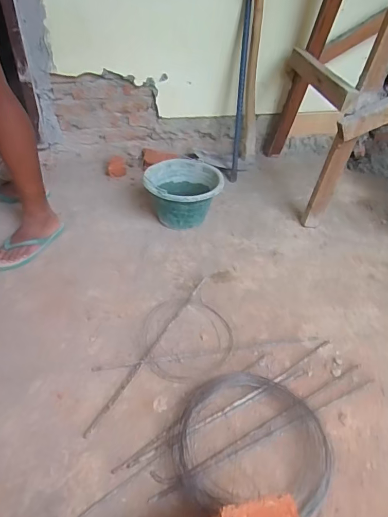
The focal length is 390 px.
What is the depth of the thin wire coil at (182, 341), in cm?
98.7
